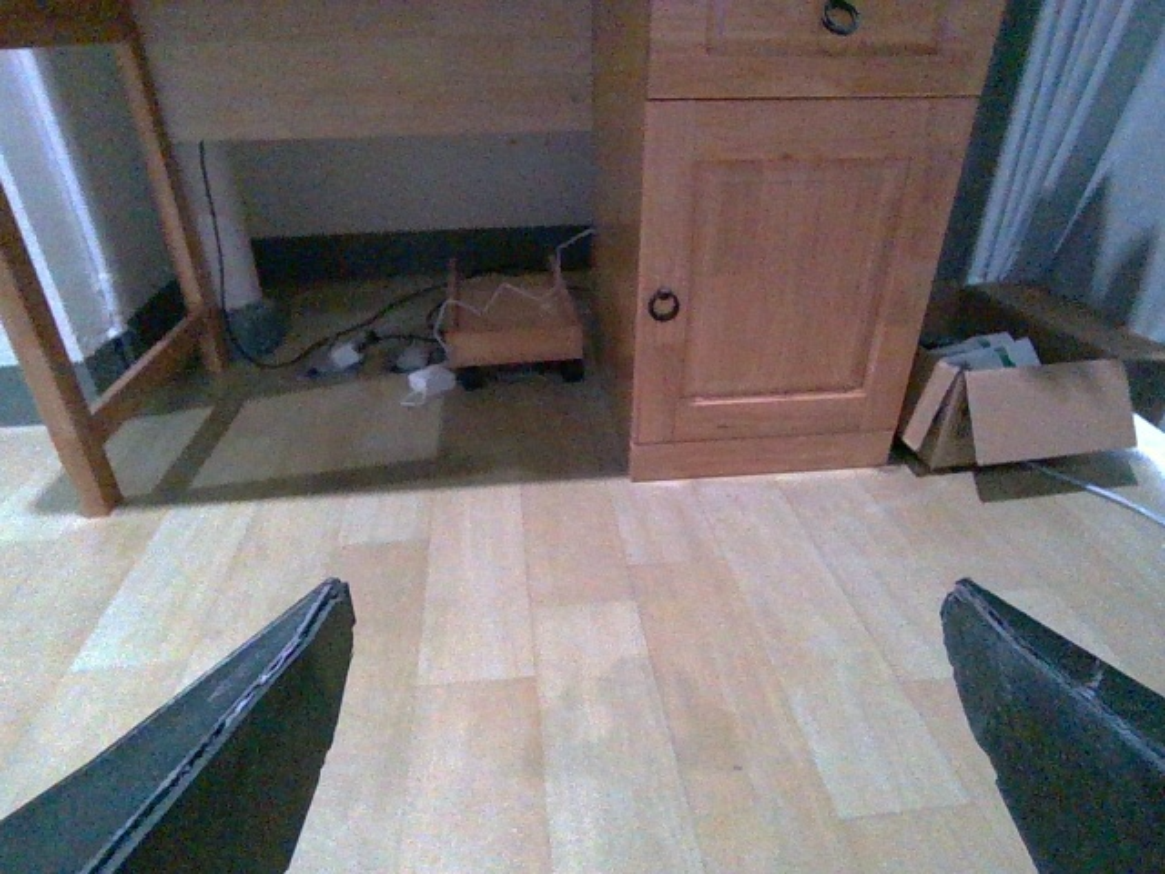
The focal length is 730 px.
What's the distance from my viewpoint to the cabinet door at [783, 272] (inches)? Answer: 37.9in
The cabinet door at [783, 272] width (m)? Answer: 0.396m
